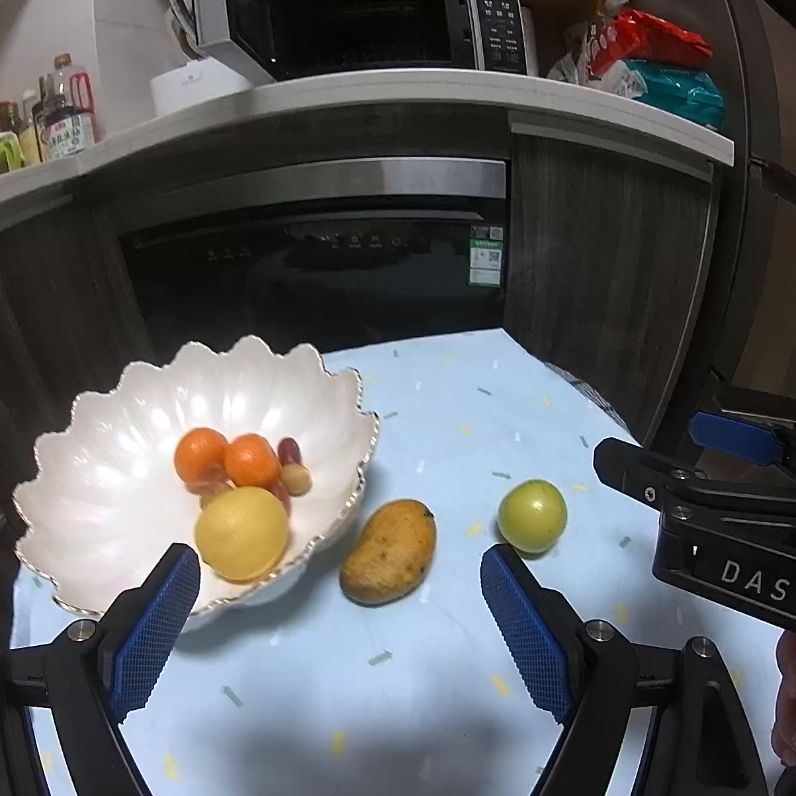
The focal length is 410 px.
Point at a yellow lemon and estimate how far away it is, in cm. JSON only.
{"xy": [242, 534], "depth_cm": 22.4}
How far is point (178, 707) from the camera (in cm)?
18.8
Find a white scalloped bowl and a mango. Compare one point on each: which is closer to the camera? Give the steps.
White scalloped bowl: at (93, 466), depth ≈ 31.2 cm
Mango: at (389, 552), depth ≈ 23.3 cm
Compare the depths: 23.3 < 31.2
Closer to the camera: mango
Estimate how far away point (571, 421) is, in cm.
33.9
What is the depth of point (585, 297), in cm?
46.5
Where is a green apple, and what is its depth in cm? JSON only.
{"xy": [532, 516], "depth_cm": 22.9}
